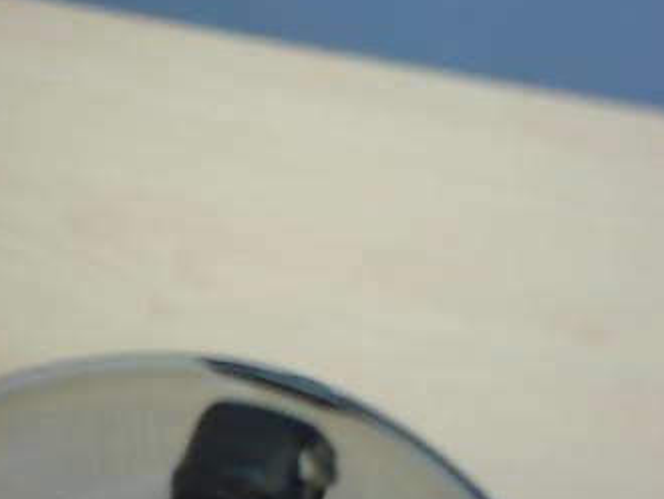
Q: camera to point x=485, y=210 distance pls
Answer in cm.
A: Approximately 41.7 centimetres.
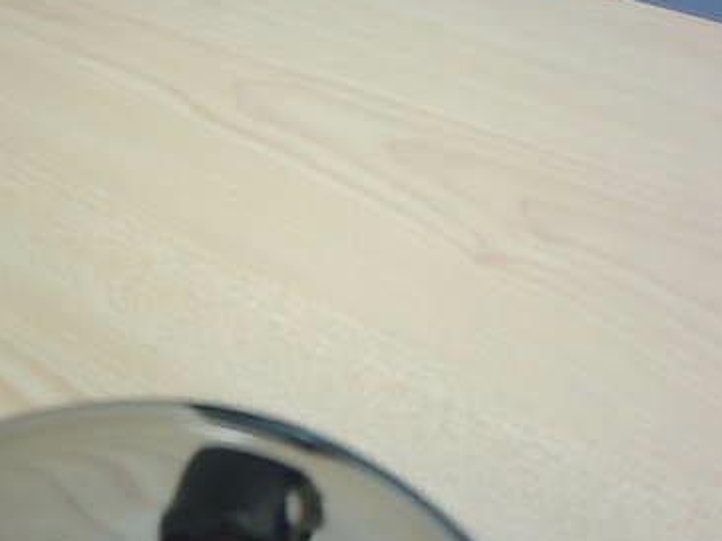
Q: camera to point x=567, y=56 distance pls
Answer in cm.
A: Approximately 38.1 centimetres.
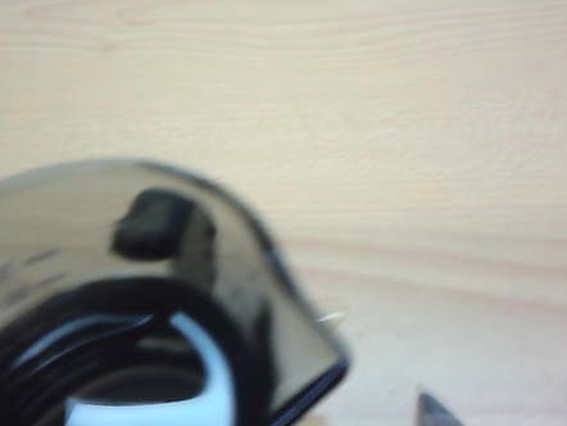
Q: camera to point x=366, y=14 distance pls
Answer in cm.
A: Approximately 24.3 centimetres.
